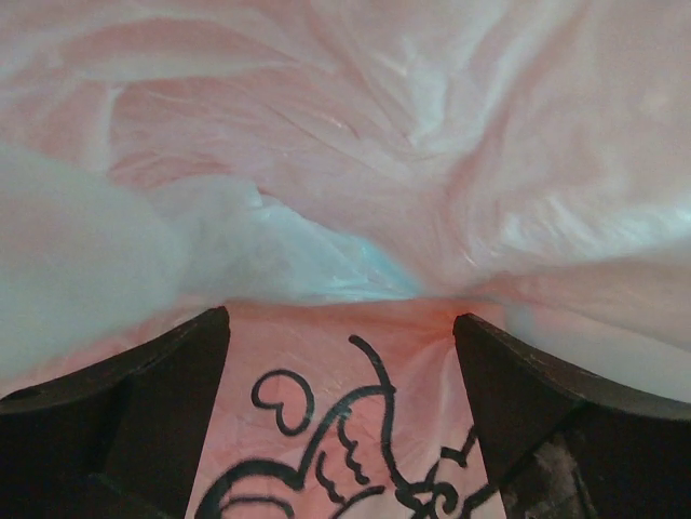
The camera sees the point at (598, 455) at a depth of 7.4 centimeters.
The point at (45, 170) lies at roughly 14.4 centimeters from the camera.
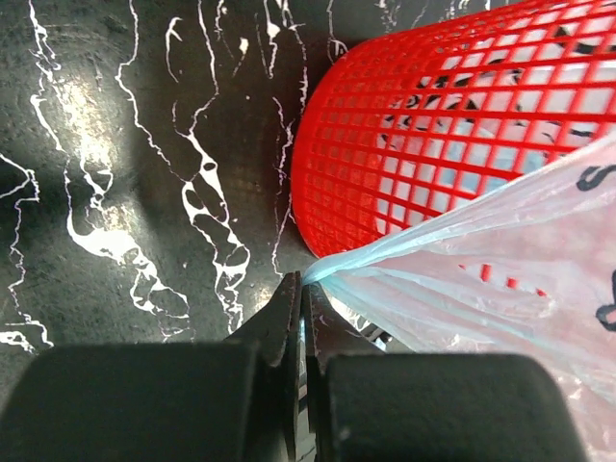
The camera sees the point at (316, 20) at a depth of 22.2 centimeters.
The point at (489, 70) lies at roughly 15.1 centimeters from the camera.
